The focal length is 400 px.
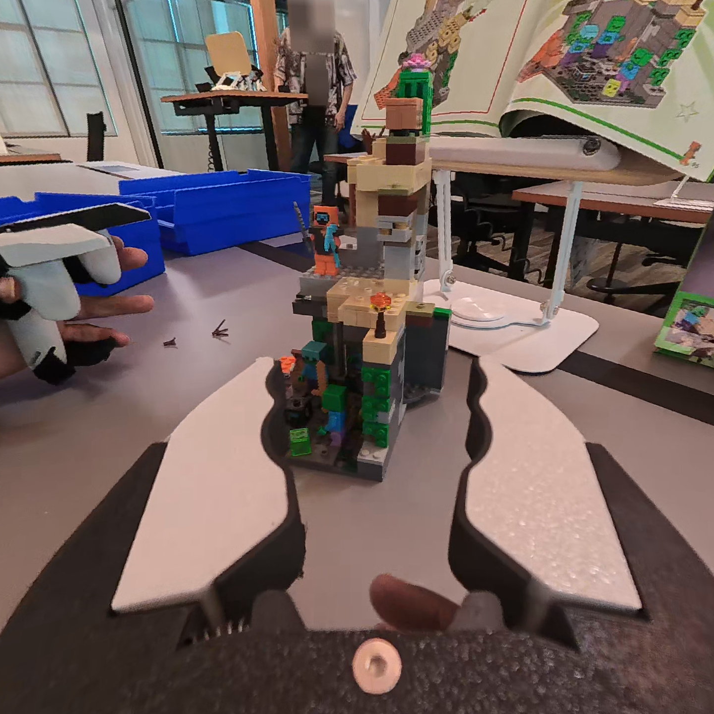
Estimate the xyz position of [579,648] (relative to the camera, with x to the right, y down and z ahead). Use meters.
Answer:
(0.031, 0.040, 0.051)

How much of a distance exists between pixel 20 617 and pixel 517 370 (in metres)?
0.35

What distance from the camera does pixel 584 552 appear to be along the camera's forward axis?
6.3cm

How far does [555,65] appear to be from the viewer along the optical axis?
27.9 cm

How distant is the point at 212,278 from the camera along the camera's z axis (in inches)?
23.57

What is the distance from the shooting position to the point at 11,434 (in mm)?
295

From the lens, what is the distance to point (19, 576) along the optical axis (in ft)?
0.65

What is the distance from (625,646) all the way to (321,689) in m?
0.04

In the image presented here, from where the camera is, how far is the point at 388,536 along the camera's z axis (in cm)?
20.7

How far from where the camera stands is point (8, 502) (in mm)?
240

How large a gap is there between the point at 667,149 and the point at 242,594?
0.33 m

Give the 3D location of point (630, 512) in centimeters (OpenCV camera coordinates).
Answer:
(5.1, 2.9, 6.9)

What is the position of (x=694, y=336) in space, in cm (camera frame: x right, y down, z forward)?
(30.1, -1.7, 34.2)

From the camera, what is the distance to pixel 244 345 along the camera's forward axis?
0.41m

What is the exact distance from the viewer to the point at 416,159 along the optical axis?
21.9 cm
